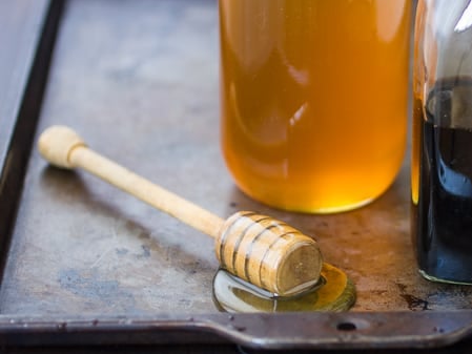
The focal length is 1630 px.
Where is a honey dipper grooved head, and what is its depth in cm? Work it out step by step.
Location: (268, 253)
Endpoints: (220, 232), (319, 275)
Span in pixels = √((319 - 220)² + (275 - 232)²) = 108 px
Real span ≈ 4.7 cm
Distance from the camera = focal length × real span / span in pixels = 1630 × 4.7 / 108 = 70.9 cm
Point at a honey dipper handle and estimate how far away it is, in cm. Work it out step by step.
Location: (122, 178)
Endpoints: (40, 136), (221, 228)
Span in pixels = √((221 - 40)² + (228 - 136)²) = 203 px
Real span ≈ 9.9 cm
Distance from the camera = focal length × real span / span in pixels = 1630 × 9.9 / 203 = 79.5 cm
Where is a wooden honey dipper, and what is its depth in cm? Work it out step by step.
Location: (231, 236)
Endpoints: (40, 136), (317, 278)
Span in pixels = √((317 - 40)² + (278 - 136)²) = 311 px
Real span ≈ 13.8 cm
Distance from the camera = focal length × real span / span in pixels = 1630 × 13.8 / 311 = 72.3 cm
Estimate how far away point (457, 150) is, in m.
0.704
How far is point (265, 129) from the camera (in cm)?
77.1
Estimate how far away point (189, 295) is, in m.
0.719
